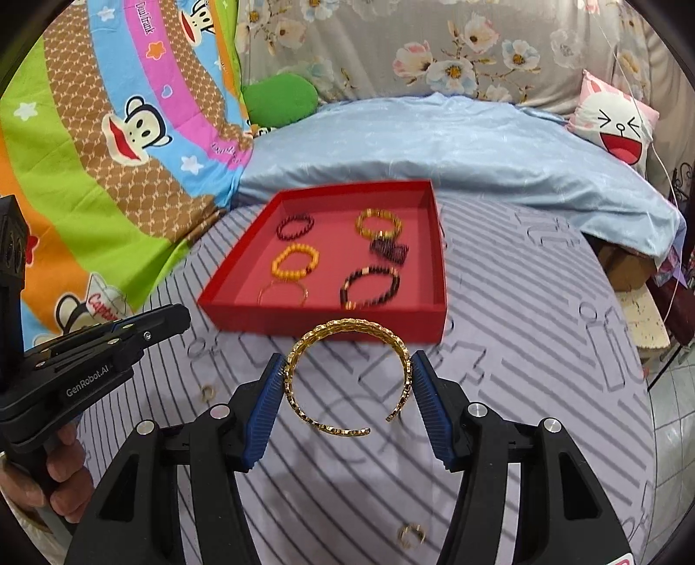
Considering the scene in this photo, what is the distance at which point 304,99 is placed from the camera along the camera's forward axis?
0.944 m

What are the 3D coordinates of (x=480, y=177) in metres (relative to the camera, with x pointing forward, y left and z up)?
(0.421, -0.242, 0.211)

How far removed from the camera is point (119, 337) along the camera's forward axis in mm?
92

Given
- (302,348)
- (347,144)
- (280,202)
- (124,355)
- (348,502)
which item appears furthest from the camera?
(347,144)

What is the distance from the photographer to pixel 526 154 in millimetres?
443

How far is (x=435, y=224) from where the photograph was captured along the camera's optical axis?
0.915 feet

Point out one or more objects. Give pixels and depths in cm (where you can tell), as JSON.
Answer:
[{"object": "red tray", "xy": [321, 319]}, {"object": "white face pillow", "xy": [616, 130]}, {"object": "grey mat", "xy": [542, 330], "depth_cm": 20.8}, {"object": "cartoon blanket", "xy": [108, 151]}, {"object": "gold open bangle", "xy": [347, 378]}, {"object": "blue sheet", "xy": [435, 144], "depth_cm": 50.7}]

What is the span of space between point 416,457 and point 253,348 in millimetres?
185

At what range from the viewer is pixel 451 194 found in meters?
0.462

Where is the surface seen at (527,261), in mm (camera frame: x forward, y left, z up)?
(272, -214, 37)

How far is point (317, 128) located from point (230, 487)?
3.020 feet

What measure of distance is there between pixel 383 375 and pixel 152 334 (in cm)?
17.5

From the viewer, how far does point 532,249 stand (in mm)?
284

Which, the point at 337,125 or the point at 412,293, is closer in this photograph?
the point at 412,293

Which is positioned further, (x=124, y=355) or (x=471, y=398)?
(x=471, y=398)

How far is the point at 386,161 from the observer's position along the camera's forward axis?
46.4 centimetres

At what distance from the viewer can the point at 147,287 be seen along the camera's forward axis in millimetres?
400

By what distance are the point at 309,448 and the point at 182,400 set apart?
0.149m
